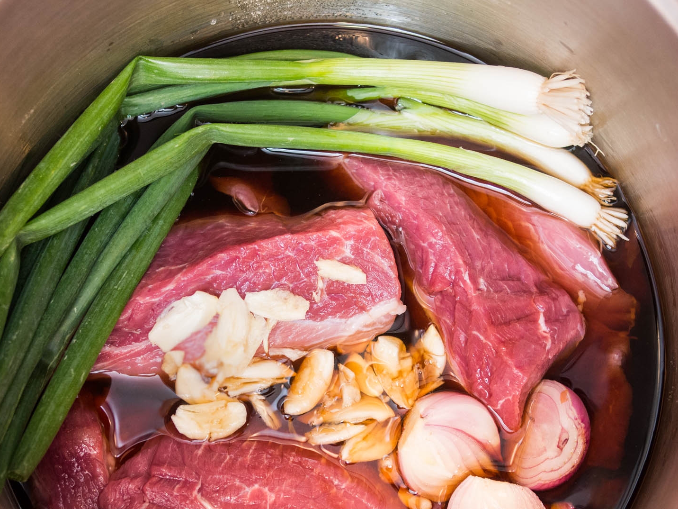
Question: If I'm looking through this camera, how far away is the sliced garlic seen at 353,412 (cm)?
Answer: Roughly 25.4 cm

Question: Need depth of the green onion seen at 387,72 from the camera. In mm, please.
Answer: Roughly 263 mm

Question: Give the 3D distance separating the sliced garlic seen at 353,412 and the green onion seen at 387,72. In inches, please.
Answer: Roughly 4.5 in

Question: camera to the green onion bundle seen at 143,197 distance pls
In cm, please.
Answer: Roughly 24.3 cm

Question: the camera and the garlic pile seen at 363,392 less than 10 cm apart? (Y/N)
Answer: N

